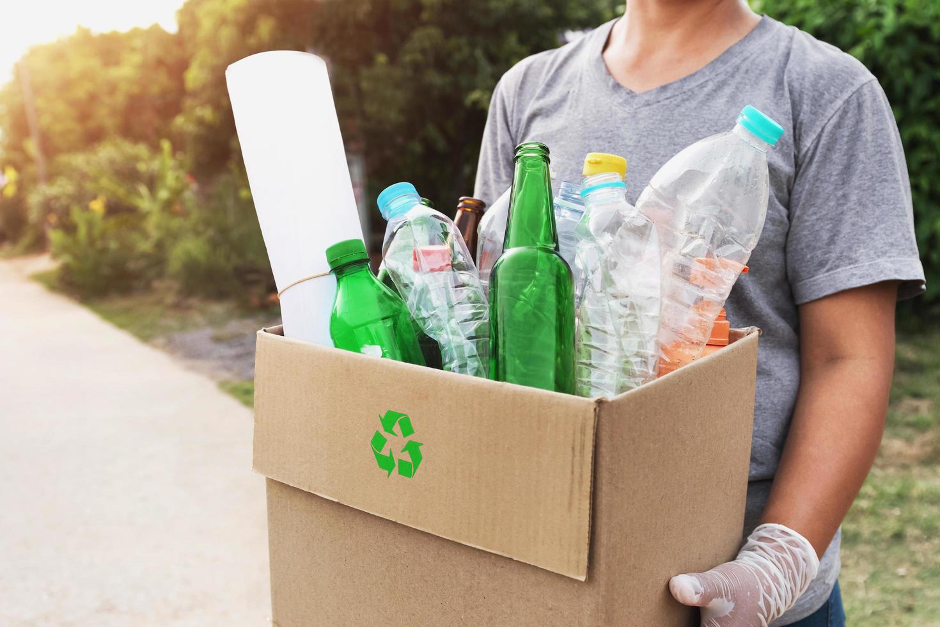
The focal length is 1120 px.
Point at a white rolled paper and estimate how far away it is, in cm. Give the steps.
Position in the image: (296, 176)
Edges: (276, 53), (319, 343)
Size in pixels = √((319 − 276)² + (343 − 53)²) = 293 px
Actual size ≈ 22.4 cm
Depth = focal length × actual size ÷ size in pixels = 1120 × 22.4 ÷ 293 = 85.6 cm
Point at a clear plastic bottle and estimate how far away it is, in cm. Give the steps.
Position in the image: (708, 228)
Edges: (666, 372), (745, 107)
Size in pixels = √((745 − 666)² + (372 − 107)²) = 277 px
Actual size ≈ 21.1 cm
Depth = focal length × actual size ÷ size in pixels = 1120 × 21.1 ÷ 277 = 85.3 cm
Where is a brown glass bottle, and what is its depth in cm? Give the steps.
Position in the image: (469, 221)
Edges: (468, 196), (474, 262)
Size in pixels = √((474 − 468)² + (262 − 196)²) = 66 px
Actual size ≈ 5.6 cm
Depth = focal length × actual size ÷ size in pixels = 1120 × 5.6 ÷ 66 = 95.0 cm
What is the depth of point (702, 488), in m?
0.770
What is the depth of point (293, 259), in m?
0.852
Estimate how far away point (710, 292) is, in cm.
80.3
